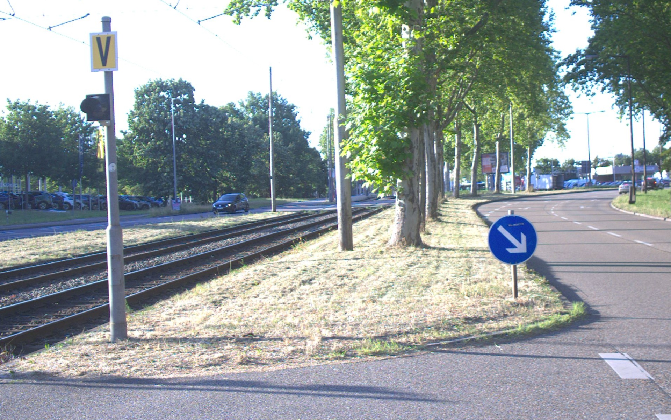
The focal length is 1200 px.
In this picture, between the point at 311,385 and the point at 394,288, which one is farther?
the point at 394,288

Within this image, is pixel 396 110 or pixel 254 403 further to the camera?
pixel 396 110

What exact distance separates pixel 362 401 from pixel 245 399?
2.83ft

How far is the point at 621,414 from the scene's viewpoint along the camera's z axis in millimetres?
8026

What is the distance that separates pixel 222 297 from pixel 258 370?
253 inches

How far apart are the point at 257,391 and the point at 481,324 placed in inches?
156

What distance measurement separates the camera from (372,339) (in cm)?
1128

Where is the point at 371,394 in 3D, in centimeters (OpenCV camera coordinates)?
(29, 139, 889)

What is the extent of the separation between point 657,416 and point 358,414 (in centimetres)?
199

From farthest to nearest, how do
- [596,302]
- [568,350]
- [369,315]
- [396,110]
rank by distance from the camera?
[396,110], [596,302], [369,315], [568,350]

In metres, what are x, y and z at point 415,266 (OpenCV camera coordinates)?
(1.42, 1.05, 20.88)

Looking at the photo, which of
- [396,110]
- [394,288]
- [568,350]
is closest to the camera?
[568,350]

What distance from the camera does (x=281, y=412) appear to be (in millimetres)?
8191

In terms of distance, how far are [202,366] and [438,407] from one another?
274 cm

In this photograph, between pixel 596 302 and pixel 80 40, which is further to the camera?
pixel 596 302

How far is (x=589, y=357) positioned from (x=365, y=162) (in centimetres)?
1439

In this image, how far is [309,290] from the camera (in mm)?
17468

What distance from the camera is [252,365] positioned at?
1036 cm

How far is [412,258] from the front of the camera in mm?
22670

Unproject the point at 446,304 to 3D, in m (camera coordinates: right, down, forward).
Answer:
(1.37, 1.18, 14.49)

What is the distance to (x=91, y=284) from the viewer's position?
2302 cm

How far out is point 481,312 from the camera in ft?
43.3

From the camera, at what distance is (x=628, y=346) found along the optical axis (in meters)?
11.4
